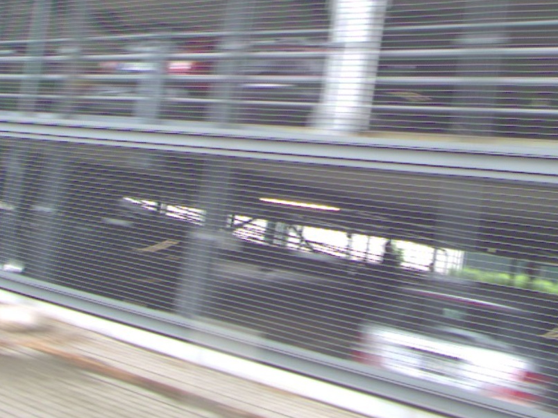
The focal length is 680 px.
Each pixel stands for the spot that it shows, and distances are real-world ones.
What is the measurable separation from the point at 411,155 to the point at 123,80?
3.85 metres

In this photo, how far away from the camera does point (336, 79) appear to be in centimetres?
618

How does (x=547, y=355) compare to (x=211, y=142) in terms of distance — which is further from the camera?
(x=211, y=142)

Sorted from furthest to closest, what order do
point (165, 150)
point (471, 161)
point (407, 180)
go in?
point (165, 150)
point (407, 180)
point (471, 161)

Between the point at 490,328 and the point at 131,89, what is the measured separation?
444 centimetres

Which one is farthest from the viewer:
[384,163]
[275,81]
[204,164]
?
[204,164]

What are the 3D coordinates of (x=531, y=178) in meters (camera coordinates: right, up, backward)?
(1.84, 0.21, -4.85)

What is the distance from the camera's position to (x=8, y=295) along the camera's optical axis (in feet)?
27.2

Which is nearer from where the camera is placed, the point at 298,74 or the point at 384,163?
the point at 384,163

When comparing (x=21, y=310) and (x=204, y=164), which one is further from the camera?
(x=204, y=164)

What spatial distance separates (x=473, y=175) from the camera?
514cm

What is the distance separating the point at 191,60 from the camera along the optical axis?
7328 mm

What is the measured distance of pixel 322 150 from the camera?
5977 mm

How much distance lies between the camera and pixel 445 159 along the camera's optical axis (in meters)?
5.29

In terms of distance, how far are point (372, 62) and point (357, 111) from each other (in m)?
0.42

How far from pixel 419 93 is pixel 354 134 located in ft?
2.06

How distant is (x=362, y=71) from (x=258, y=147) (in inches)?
47.1

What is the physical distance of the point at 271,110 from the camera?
6.71 m

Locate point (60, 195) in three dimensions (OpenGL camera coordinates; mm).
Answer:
(-2501, 140, -8123)

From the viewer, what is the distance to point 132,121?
7679 millimetres

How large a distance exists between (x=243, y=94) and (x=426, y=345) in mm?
2828

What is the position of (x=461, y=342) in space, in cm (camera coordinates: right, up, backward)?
(153, -107, -560)

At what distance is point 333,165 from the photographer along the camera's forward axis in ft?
19.2
